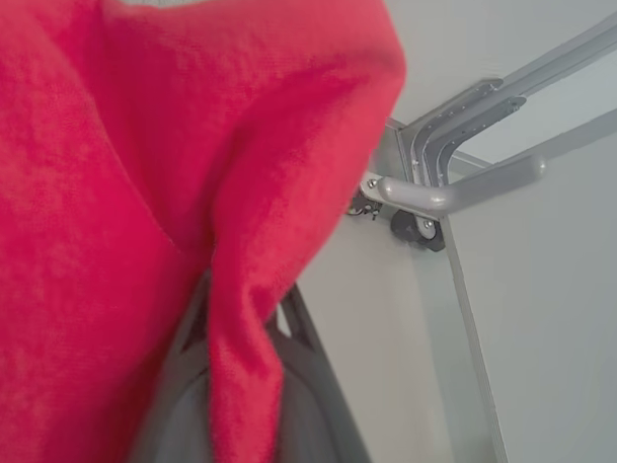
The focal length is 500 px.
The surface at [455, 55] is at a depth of 736mm.
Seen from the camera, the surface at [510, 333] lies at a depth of 743mm.
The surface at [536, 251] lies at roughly 731mm from the camera.
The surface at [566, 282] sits 701mm from the camera.
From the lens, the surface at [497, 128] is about 880mm away.
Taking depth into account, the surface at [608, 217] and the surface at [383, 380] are 354mm apart.
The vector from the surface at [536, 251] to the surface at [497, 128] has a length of 250mm.
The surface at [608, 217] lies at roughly 677mm from the camera.
